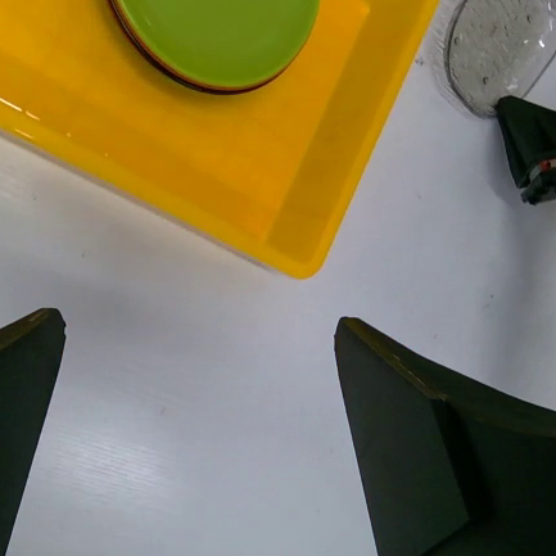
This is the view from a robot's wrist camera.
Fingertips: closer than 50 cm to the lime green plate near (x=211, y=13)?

yep

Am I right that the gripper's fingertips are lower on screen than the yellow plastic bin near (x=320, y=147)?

Yep.

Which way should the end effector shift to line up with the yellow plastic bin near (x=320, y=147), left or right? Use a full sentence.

The yellow plastic bin near (x=320, y=147) is positioned to the gripper's right.

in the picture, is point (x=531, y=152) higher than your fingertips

Yep.

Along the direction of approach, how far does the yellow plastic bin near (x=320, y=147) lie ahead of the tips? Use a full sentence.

Along the tool axis, the yellow plastic bin near (x=320, y=147) sits beyond the tool tip by 24.1 cm.

